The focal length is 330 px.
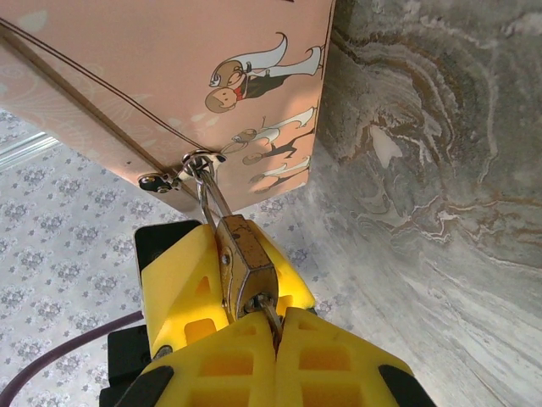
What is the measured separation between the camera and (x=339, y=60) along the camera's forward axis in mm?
135

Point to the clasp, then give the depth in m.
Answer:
(199, 162), 0.139 m

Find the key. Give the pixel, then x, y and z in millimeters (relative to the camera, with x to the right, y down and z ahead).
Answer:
[269,315], at (-1, 29, 86)

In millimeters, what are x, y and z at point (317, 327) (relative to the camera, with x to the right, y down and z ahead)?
(11, 30, 79)

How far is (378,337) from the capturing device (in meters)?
0.344

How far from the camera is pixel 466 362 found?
150 mm

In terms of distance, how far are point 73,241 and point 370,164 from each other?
2.436 ft

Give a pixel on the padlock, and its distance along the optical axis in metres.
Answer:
(241, 259), 0.089 metres

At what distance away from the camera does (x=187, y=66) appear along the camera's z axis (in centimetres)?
9.6

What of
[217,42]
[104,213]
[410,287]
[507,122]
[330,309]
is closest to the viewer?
[507,122]

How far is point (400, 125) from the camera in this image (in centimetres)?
11.2

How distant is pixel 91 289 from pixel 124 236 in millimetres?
129

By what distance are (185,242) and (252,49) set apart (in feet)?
0.215

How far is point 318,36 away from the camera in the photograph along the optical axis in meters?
0.109

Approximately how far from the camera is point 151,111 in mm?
106

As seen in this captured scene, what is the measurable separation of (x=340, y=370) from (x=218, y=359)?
0.027 m

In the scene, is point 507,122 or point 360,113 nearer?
point 507,122

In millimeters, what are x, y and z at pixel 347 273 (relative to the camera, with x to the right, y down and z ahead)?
(80, 74, 351)

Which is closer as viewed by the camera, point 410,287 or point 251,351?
point 251,351

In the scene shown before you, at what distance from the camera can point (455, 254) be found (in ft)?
0.381
